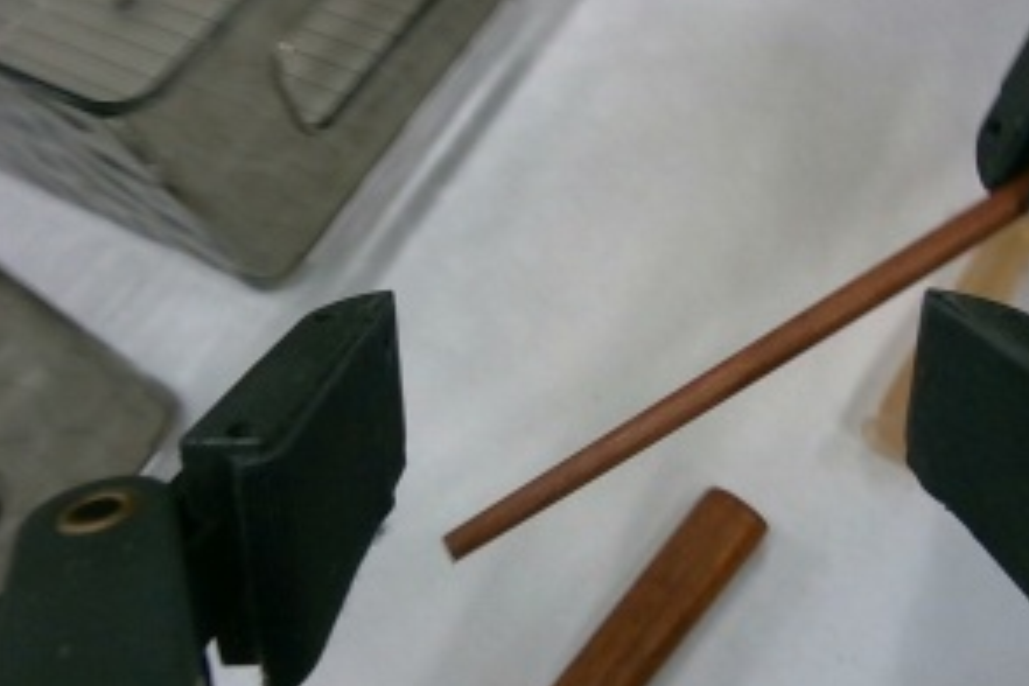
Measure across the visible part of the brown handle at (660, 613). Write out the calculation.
True size ≈ 1.4 cm
Edge pixels: (632, 591), (684, 632)
Size in pixels = √((684 - 632)² + (632 - 591)²) = 66 px
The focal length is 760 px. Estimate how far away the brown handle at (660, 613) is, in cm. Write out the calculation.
Depth = focal length · true size / size in pixels = 760 · 1.4 / 66 = 16.1 cm
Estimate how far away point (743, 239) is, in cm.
21.8
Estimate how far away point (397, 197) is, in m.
0.231
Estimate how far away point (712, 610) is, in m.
0.170
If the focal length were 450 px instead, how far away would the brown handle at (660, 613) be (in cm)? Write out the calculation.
Depth = focal length · true size / size in pixels = 450 · 1.4 / 66 = 9.5 cm
